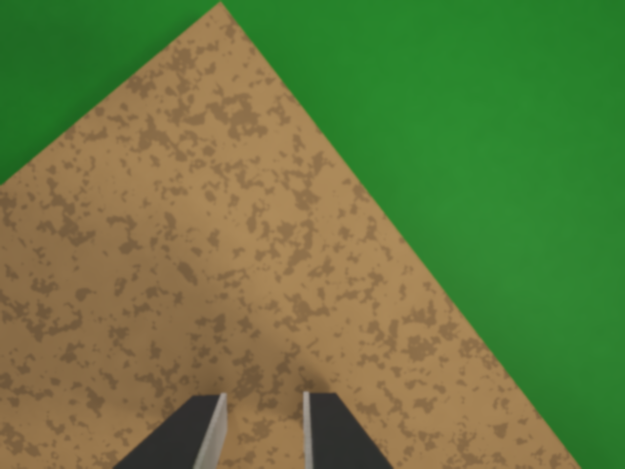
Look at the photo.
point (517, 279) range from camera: 14.8 centimetres
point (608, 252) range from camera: 14.9 centimetres
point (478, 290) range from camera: 14.8 centimetres
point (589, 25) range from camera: 13.9 centimetres
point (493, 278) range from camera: 14.8 centimetres
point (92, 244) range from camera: 11.4 centimetres
